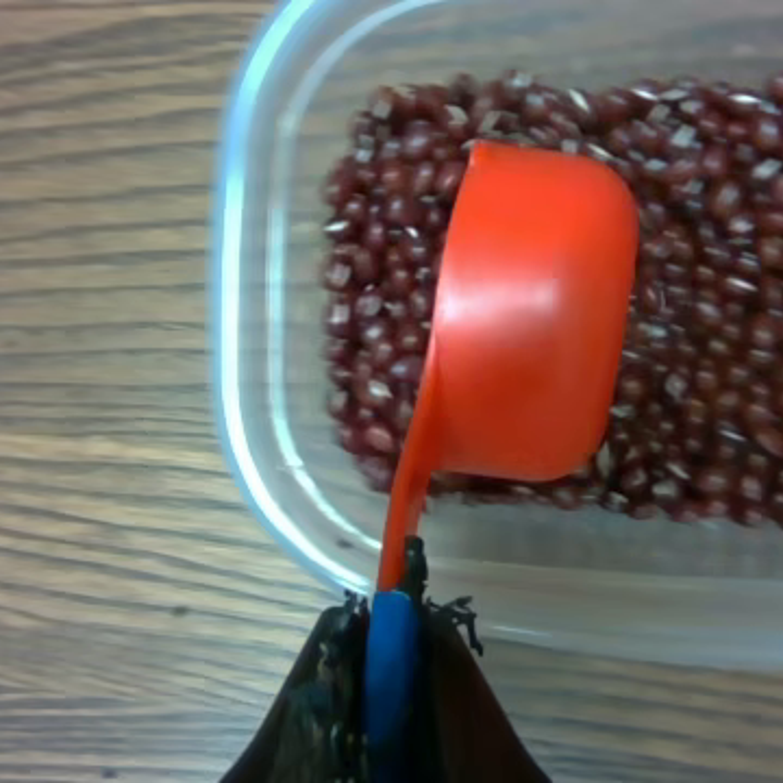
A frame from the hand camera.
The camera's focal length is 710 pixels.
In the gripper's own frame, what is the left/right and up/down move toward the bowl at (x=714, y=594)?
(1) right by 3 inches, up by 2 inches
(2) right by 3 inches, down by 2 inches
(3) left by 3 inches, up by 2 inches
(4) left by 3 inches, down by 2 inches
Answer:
(2) right by 3 inches, down by 2 inches
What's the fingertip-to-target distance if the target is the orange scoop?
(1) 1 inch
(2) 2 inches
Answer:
(2) 2 inches
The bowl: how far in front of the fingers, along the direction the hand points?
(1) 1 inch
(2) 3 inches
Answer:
(2) 3 inches
